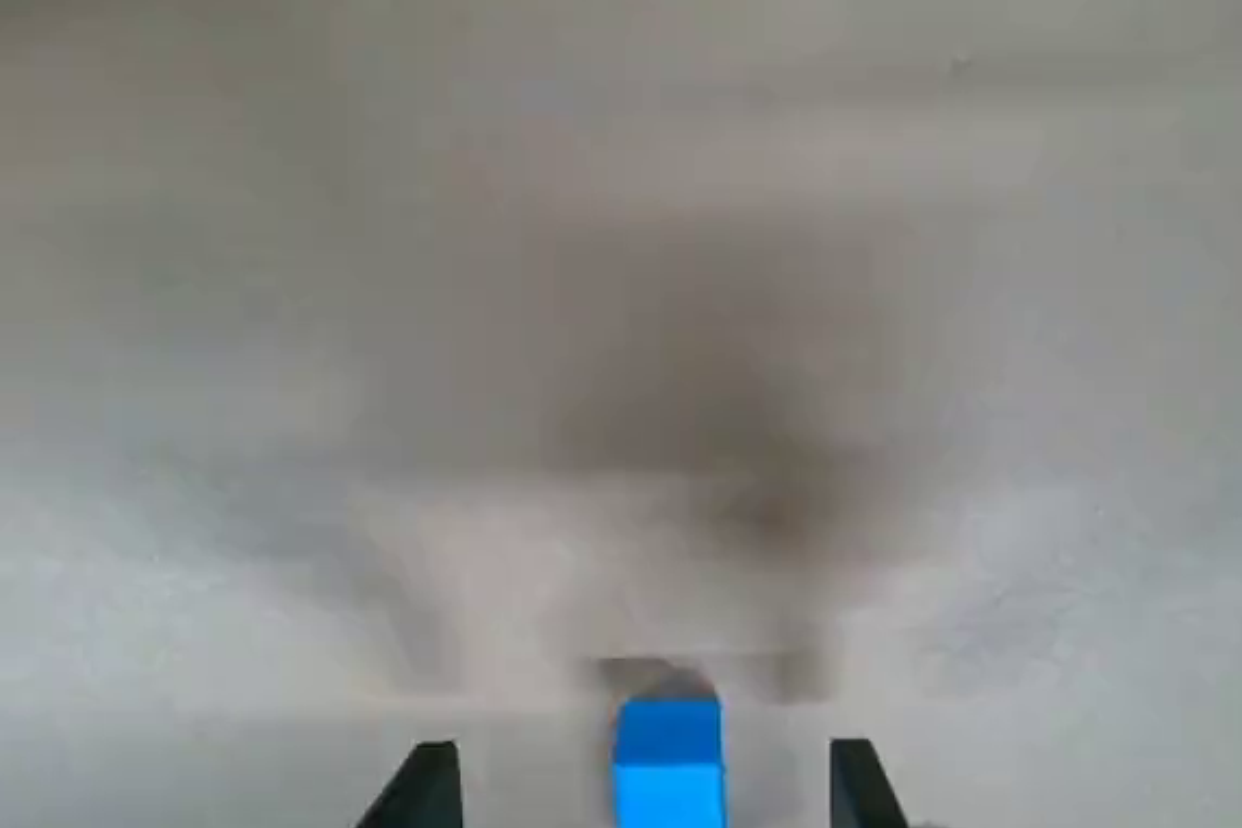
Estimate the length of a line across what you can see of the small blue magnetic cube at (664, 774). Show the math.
Actual span ~ 1.9 cm
Edge pixels: (613, 774), (721, 774)
Apparent span = 721 - 613 = 108 px
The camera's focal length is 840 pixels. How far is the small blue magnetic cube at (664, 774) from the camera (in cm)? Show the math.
Distance = focal length * actual span / apparent span = 840 * 1.9 / 108 = 14.8 cm
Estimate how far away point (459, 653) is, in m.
0.165
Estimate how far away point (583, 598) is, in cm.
16.0
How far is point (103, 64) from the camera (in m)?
0.133
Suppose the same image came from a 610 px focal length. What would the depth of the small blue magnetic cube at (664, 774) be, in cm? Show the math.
Distance = focal length * actual span / apparent span = 610 * 1.9 / 108 = 10.7 cm
